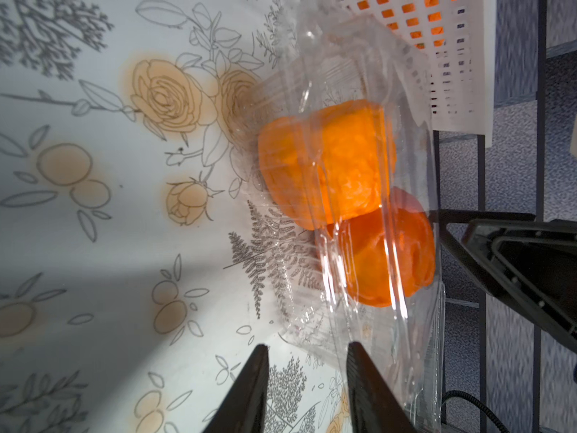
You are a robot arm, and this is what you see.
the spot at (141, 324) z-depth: 9.5 centimeters
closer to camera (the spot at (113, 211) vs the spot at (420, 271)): the spot at (113, 211)
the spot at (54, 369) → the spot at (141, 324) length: 2.3 centimeters
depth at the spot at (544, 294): 11.8 centimeters
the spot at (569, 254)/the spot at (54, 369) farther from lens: the spot at (569, 254)
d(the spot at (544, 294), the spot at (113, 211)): 20.0 centimeters
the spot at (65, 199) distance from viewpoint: 7.9 centimeters
